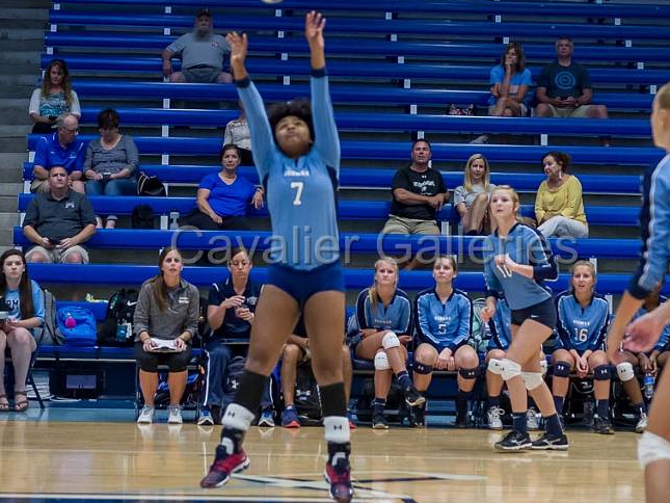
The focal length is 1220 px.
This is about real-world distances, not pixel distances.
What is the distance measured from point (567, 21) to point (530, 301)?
948cm

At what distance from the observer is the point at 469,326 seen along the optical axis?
35.0ft

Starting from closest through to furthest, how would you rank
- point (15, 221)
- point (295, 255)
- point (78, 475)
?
point (295, 255) → point (78, 475) → point (15, 221)

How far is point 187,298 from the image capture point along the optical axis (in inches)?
412

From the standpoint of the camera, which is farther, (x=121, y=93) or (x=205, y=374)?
(x=121, y=93)

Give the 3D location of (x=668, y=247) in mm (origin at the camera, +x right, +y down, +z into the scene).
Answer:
(1129, -12, 4110)

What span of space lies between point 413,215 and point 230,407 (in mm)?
6862

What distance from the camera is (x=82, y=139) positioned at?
13.4m

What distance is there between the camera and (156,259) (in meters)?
12.6

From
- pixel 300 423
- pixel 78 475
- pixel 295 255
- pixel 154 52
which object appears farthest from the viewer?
pixel 154 52

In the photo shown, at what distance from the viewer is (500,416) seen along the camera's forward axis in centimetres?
1050

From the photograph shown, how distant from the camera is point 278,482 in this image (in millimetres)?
6694

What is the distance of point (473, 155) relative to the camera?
12.7 metres

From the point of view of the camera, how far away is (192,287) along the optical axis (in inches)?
415

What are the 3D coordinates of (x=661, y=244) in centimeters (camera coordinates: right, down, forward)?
(110, -2, 410)

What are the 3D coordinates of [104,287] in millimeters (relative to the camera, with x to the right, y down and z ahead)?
(-2258, 351, 12066)

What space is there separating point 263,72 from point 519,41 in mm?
3433

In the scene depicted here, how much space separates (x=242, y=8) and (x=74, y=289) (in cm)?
556

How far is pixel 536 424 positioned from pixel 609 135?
525 centimetres

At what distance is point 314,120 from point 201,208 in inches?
262

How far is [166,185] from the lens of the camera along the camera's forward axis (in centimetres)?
1329

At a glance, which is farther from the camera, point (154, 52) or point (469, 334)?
point (154, 52)
